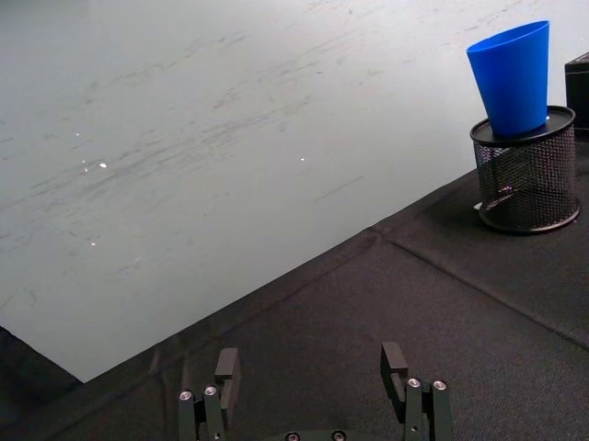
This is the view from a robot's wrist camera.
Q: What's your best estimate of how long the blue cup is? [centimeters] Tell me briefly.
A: It's 9.4 cm long.
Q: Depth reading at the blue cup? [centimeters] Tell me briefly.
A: Looks like 29.2 cm.
